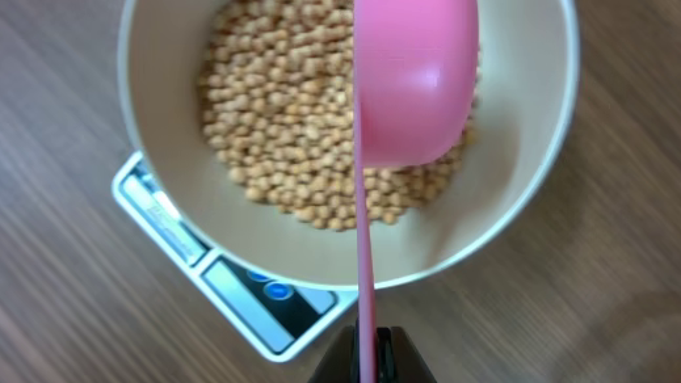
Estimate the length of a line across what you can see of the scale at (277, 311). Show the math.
True size ≈ 14.7 cm
Opposite edges: (115, 199), (321, 331)
Size in the image = √((321 − 115)² + (331 − 199)²) = 245 px
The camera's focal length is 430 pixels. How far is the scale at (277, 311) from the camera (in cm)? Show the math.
Depth = focal length × true size ÷ size in the image = 430 × 14.7 ÷ 245 = 25.8 cm
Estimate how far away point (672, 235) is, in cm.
24.6
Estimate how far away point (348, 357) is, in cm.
7.6
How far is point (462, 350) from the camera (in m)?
0.257
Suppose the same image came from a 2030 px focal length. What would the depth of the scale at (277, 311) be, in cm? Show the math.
Depth = focal length × true size ÷ size in the image = 2030 × 14.7 ÷ 245 = 121.8 cm
